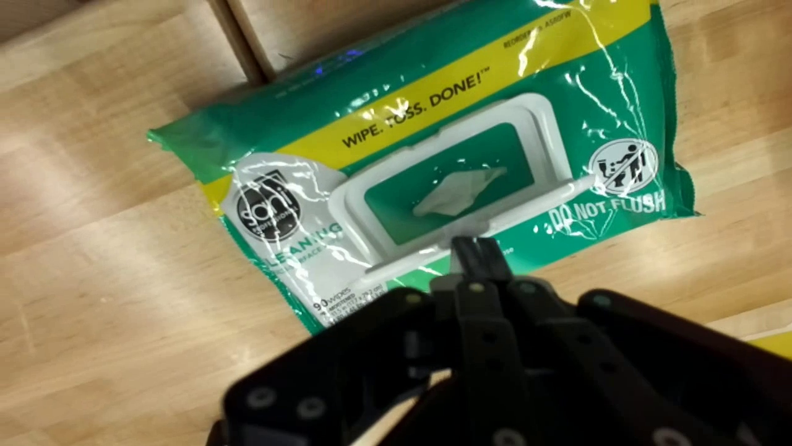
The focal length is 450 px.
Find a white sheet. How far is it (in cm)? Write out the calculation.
Location: (461, 192)
Endpoints: (445, 176), (472, 204)
Size in pixels = √((472 - 445)² + (204 - 176)²) = 39 px
Real size ≈ 1.9 cm
Distance = focal length × real size / size in pixels = 450 × 1.9 / 39 = 21.9 cm
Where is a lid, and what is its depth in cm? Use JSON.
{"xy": [520, 212], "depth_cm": 20.7}
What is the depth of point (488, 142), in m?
0.205
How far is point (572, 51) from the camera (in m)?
0.184
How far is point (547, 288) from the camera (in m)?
0.130
